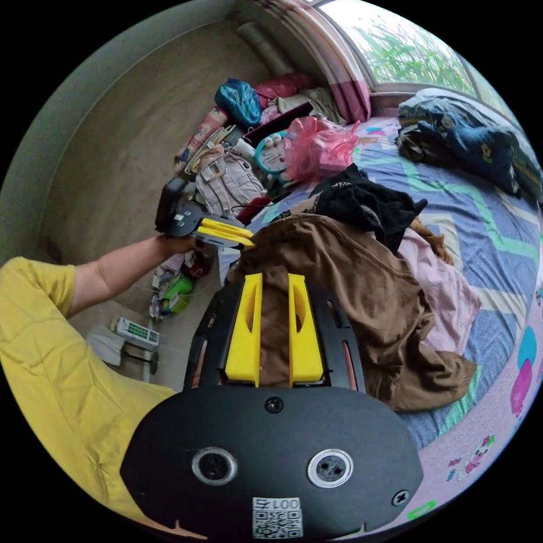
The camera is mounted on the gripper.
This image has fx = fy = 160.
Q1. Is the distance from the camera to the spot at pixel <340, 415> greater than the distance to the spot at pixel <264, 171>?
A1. no

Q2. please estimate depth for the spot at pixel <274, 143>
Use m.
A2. 1.03 m

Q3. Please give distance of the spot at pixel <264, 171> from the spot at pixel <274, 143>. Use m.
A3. 0.24 m

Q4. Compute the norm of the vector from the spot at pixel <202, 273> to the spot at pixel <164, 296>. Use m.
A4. 0.75 m

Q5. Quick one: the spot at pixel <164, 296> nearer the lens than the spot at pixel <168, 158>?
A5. no

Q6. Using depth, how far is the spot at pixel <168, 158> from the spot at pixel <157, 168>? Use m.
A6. 0.19 m

